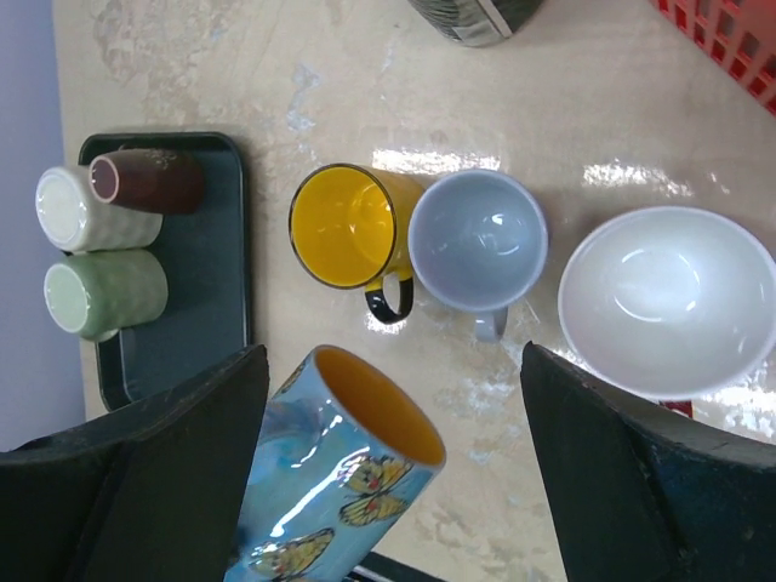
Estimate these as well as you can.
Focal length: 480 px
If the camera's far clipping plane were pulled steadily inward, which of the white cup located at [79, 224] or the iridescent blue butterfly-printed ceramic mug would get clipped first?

The white cup.

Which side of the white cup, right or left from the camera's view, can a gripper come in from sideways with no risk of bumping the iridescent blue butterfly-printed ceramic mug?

Left.

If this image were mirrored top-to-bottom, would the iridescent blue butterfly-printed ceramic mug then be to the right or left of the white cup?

Right.

